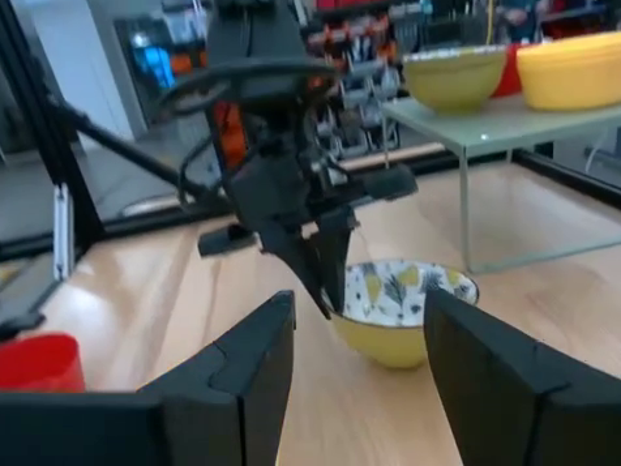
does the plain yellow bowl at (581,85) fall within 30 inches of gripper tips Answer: yes
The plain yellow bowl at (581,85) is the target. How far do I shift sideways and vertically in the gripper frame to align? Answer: right 9.2 inches / up 1.9 inches
